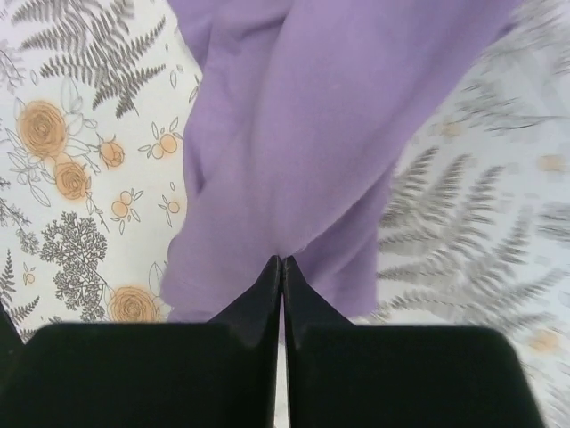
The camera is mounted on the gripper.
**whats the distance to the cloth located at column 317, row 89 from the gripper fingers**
I'd put it at 90 millimeters.

